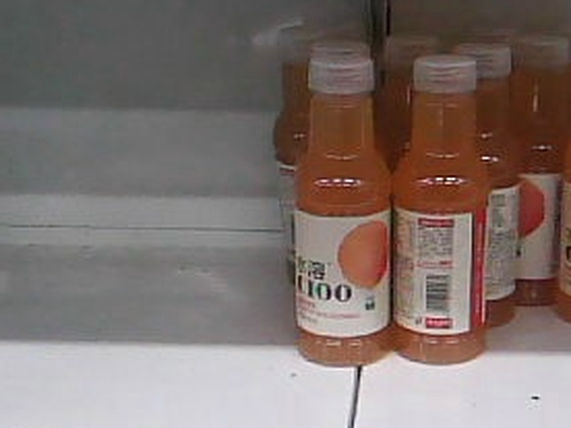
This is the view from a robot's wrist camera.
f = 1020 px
- distance from camera to the surface at <290, 44> (millimetres)? Number only.
= 773
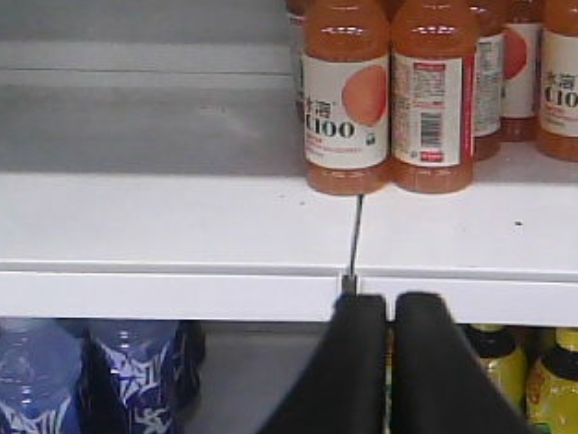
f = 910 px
- distance from camera to the surface at <270, 314> (millimetres)? Number only.
= 590
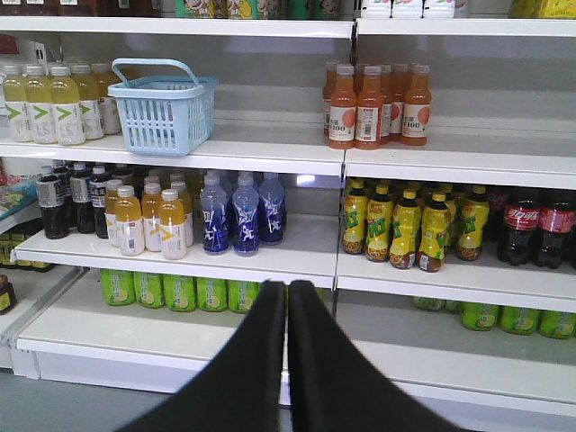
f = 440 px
- distance from camera to the surface at <35, 283> (millimetres)? Number only.
= 1526
